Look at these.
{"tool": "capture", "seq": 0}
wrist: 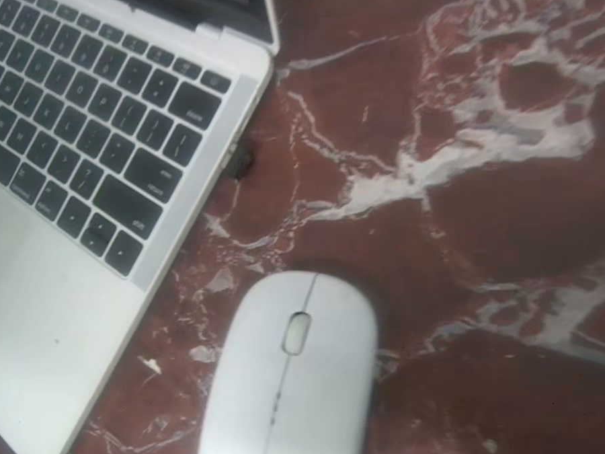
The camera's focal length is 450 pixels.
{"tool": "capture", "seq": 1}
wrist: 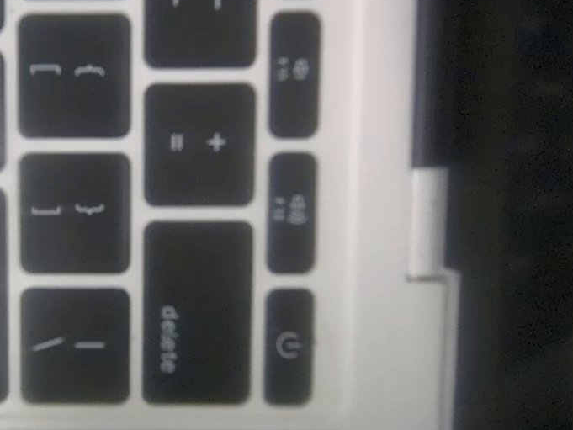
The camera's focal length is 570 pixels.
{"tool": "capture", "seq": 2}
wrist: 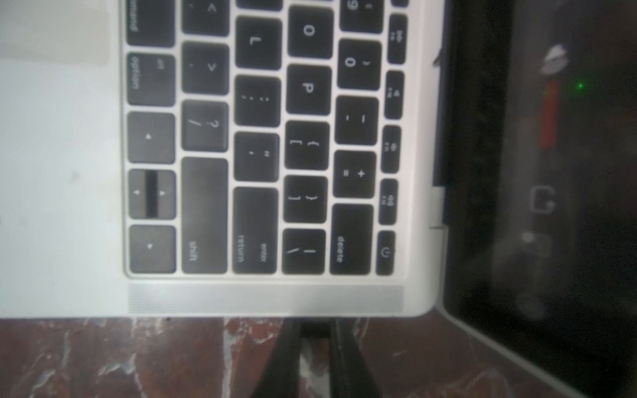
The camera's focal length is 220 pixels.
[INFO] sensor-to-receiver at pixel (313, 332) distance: 8.9 cm
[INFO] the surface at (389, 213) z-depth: 8.5 cm
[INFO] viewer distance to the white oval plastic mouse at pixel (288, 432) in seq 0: 15.4 cm
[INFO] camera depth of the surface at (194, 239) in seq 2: 8.0 cm
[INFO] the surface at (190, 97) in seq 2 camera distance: 7.7 cm
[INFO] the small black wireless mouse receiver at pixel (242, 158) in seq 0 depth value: 20.7 cm
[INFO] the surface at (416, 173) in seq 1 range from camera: 9.3 cm
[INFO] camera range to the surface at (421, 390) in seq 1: 9.6 cm
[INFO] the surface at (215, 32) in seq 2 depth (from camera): 7.6 cm
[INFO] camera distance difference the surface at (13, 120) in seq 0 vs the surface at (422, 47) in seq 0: 5.6 cm
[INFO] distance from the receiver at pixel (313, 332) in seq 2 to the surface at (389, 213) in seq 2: 5.3 cm
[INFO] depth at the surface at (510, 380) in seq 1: 8.9 cm
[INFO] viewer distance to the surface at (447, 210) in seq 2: 8.5 cm
